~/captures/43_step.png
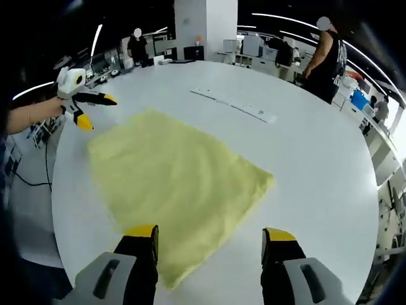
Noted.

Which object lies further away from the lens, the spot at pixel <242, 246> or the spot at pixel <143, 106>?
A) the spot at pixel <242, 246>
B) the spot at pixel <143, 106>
B) the spot at pixel <143, 106>
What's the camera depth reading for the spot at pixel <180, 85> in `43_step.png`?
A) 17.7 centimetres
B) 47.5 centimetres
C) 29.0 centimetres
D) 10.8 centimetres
B) 47.5 centimetres
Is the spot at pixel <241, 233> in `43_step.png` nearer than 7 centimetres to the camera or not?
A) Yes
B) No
B) No
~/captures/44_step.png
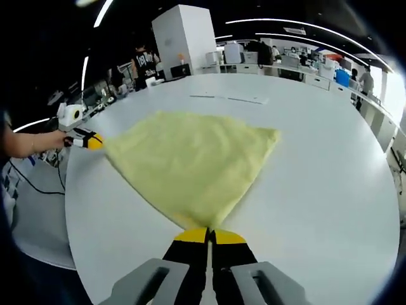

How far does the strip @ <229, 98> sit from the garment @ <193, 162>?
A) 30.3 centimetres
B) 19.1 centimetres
A) 30.3 centimetres
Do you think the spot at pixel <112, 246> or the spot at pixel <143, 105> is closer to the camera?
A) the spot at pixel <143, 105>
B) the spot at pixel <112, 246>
B) the spot at pixel <112, 246>
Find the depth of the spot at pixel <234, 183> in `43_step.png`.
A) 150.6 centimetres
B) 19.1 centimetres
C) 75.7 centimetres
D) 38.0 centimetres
B) 19.1 centimetres
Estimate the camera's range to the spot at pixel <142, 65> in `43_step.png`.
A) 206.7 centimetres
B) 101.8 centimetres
B) 101.8 centimetres
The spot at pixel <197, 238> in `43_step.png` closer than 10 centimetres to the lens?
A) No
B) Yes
A) No
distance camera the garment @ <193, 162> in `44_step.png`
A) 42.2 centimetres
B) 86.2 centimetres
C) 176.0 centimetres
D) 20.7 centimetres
D) 20.7 centimetres
